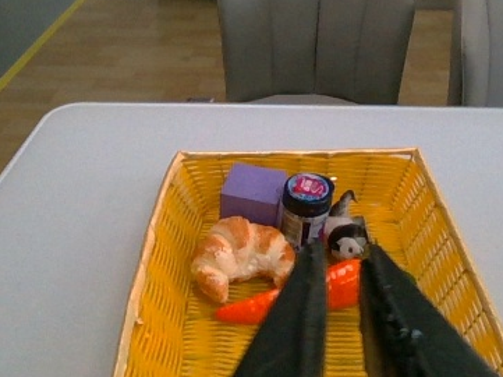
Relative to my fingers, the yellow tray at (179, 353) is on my left.
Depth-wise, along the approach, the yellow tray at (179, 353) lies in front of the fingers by 22.8cm.
